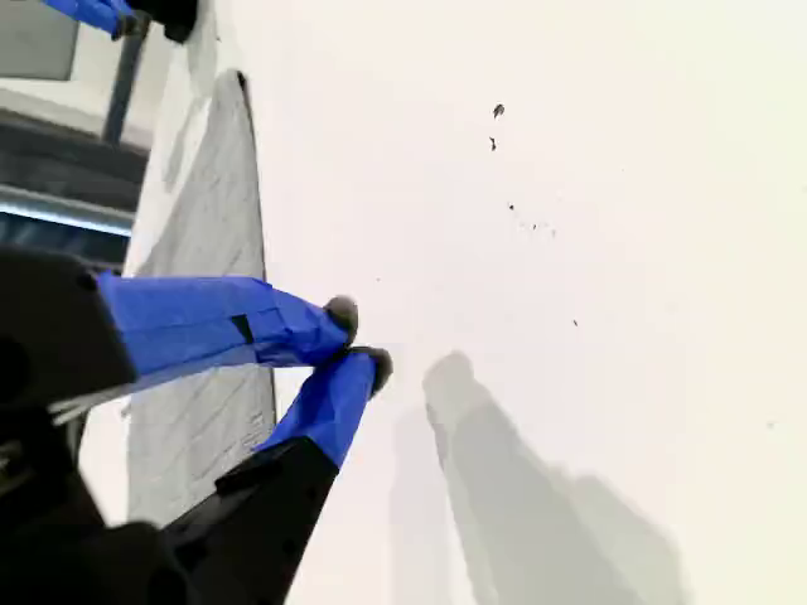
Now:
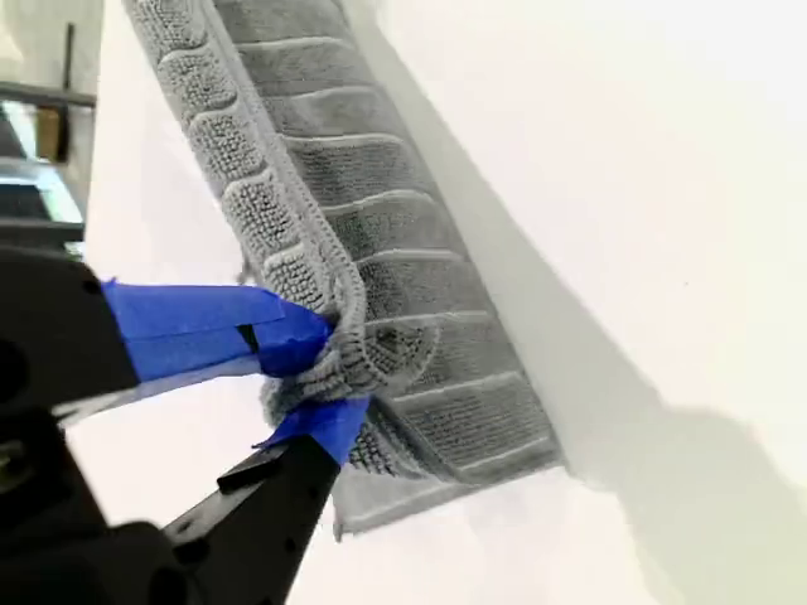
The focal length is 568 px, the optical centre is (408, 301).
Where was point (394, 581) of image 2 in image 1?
out of view
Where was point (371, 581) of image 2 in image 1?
out of view
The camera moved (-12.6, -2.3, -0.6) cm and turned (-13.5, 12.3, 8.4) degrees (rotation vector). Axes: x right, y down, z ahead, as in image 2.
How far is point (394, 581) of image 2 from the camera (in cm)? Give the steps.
In image 1: out of view, so can't triangulate
Depth ≈ 27.2 cm
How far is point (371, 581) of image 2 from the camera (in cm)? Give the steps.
In image 1: out of view, so can't triangulate
Depth ≈ 28.3 cm
